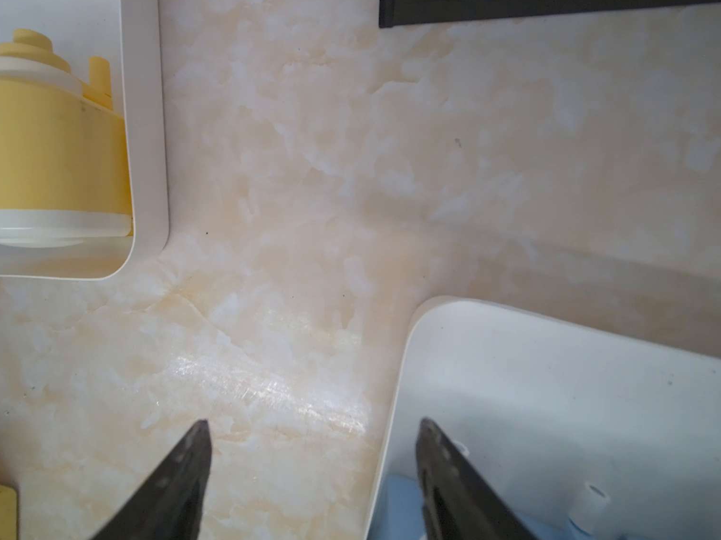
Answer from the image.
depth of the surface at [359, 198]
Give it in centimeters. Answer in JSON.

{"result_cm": 19.2}

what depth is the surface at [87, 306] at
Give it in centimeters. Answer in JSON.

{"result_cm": 20.0}

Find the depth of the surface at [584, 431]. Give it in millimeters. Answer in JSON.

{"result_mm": 201}

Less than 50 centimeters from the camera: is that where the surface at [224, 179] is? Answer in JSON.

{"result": true}

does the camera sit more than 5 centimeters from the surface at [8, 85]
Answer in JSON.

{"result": true}

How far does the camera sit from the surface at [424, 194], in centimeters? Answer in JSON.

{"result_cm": 19.1}

